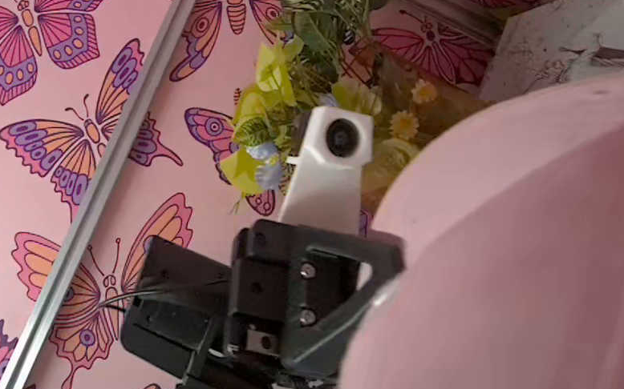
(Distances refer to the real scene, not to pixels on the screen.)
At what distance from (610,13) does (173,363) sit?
0.489m

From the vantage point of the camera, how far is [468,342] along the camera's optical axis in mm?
105

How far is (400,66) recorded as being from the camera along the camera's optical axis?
58.9cm

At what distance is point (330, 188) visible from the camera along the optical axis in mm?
325

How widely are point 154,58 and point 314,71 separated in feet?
0.699

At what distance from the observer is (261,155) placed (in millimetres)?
521

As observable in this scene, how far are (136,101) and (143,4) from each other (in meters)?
0.135

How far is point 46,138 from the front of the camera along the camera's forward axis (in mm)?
680

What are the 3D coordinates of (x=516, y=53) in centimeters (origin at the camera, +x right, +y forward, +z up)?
(22.6, 68.8, 15.9)

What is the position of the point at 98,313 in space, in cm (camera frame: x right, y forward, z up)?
(-28.4, 71.4, -14.8)

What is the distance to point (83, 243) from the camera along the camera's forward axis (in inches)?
26.71

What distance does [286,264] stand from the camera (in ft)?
1.027

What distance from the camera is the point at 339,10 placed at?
60.1 cm

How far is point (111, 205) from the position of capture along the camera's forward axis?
2.321 ft

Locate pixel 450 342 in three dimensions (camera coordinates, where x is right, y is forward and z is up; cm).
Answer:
(2.1, 10.8, -2.2)
